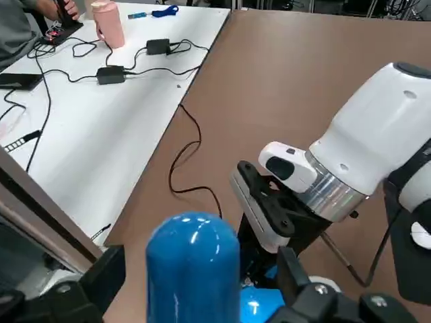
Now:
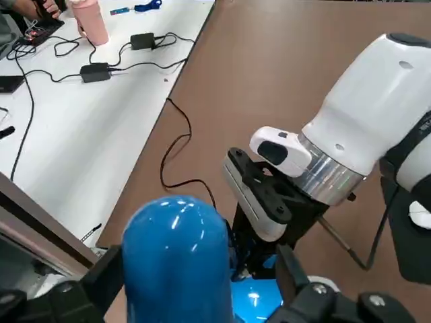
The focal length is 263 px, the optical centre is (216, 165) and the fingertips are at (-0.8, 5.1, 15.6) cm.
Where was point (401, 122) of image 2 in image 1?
[405, 146]
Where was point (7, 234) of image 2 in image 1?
[21, 227]
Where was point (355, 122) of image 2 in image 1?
[359, 144]
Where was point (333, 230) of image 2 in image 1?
[334, 246]
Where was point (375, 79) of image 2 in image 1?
[380, 105]
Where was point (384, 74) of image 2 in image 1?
[389, 102]
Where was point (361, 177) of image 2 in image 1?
[364, 196]
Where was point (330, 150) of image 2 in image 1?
[334, 169]
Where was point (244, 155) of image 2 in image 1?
[253, 169]
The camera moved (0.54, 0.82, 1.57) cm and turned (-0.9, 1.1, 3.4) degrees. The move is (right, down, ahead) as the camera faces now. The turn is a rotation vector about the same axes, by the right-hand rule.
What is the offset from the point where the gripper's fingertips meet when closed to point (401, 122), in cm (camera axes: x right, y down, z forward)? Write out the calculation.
Match in image 1: (405, 146)
Lens distortion: small
With the camera's turn undone = (405, 146) rotated by (0.9, -1.1, -3.4) degrees = (396, 131)
Parallax in y = 131 − 122 = 9 px, too small to triangulate
Estimated depth ≈ 24.2 cm
Right of the camera ≈ 17.3 cm
Down from the camera ≈ -4.0 cm
From the fingertips = (right, down, depth) − fingertips = (17.3, -4.0, 24.2) − (-0.8, 5.1, 15.6) = (18.1, -9.1, 8.6) cm
Between the fingers? no
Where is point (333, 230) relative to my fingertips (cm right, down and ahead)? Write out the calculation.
Match in image 1: (334, 246)
Lens distortion: small
With the camera's turn undone = (334, 246) rotated by (0.9, -1.1, -3.4) degrees = (332, 234)
Parallax in y = 234 − 230 = 4 px, too small to triangulate
Estimated depth ≈ 29.5 cm
Right of the camera = (x − centre x) × depth ÷ focal length = (333 − 216) × 29.5 ÷ 263 = 13.1 cm
Down from the camera = (y − centre y) × depth ÷ focal length = (230 − 165) × 29.5 ÷ 263 = 7.3 cm
From the fingertips = (right, down, depth) − fingertips = (13.1, 7.3, 29.5) − (-0.8, 5.1, 15.6) = (13.9, 2.2, 13.9) cm
Between the fingers? no
